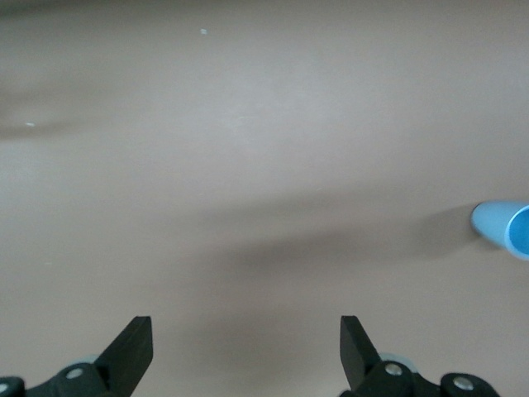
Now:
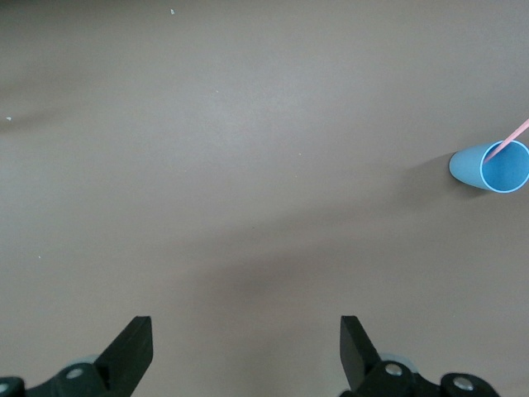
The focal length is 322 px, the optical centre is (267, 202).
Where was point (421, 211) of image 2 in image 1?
[436, 258]
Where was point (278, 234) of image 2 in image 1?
[288, 266]
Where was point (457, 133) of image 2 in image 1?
[484, 183]
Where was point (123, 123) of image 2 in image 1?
[142, 140]
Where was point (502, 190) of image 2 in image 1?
[525, 253]
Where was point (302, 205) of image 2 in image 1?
[316, 240]
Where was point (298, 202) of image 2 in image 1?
[312, 236]
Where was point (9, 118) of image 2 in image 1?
[30, 124]
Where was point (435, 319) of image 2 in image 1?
[437, 367]
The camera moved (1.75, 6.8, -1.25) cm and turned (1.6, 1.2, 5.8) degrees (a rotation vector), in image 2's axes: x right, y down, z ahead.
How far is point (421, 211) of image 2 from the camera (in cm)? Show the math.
In image 1: (436, 258)
Lens distortion: small
Without the rotation = (436, 258) rotated by (-1.6, -1.2, -5.8) degrees = (433, 250)
Shift in y = 250 - 211 = 39 px
Pixels from centre = 250 - 202 = 48 px
Depth = (focal length * move down - pixels from centre * move ahead) / shift = (322 * 6.8 - 48 * (-1.25)) / 39 = (2189.6 - (-60)) / 39 = 2249.6 / 39 = 57.7 cm
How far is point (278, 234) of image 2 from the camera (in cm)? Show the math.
In image 1: (288, 266)
Lens distortion: small
Without the rotation = (288, 266) rotated by (-1.6, -1.2, -5.8) degrees = (288, 273)
Shift in y = 273 - 234 = 39 px
Pixels from centre = 273 - 202 = 71 px
Depth = (focal length * move down - pixels from centre * move ahead) / shift = (322 * 6.8 - 71 * (-1.25)) / 39 = (2189.6 - (-88.75)) / 39 = 2278.35 / 39 = 58.4 cm
